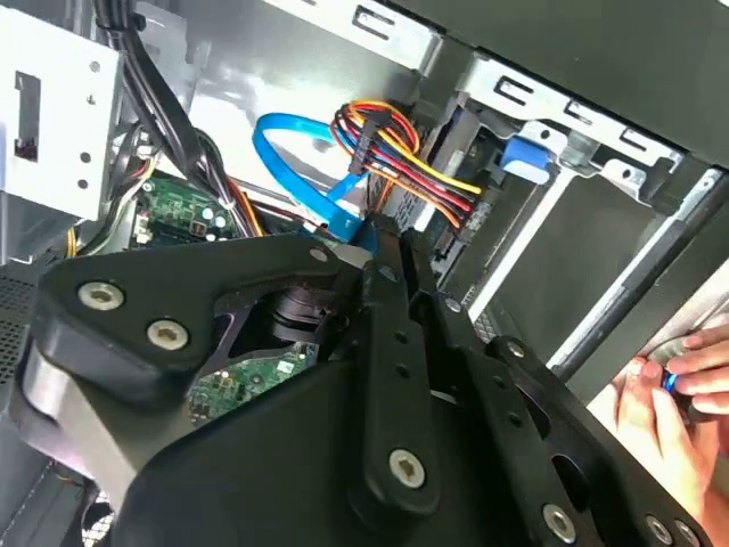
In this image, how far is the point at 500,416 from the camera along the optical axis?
0.082 metres

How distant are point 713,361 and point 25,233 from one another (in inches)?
18.94

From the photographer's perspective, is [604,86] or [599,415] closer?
[604,86]

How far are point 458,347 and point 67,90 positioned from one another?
140 millimetres

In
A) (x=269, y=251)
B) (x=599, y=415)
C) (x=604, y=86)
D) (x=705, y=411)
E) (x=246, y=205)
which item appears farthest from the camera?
(x=599, y=415)

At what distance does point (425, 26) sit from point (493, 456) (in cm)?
11.3

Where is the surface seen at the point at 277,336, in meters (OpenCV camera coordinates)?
(-0.020, 0.016, 0.108)

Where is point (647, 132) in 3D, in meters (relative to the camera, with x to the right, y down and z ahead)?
(0.092, -0.045, 0.145)

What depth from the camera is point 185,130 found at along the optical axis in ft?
0.615

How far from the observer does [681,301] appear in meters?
0.173

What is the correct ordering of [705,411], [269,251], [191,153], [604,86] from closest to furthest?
[269,251] < [604,86] < [191,153] < [705,411]

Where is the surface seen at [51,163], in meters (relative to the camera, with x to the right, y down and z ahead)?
(-0.105, -0.036, 0.151)

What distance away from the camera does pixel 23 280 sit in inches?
12.16

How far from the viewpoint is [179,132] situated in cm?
18.6

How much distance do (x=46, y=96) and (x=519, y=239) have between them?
0.172 metres

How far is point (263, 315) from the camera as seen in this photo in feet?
0.352

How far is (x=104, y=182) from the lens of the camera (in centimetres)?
15.7

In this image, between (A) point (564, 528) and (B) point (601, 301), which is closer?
(A) point (564, 528)

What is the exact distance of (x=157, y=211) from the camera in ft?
1.037

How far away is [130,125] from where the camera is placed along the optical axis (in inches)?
8.81

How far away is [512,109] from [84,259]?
0.124 m

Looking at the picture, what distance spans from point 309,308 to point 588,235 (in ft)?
0.559

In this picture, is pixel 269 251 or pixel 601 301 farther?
pixel 601 301
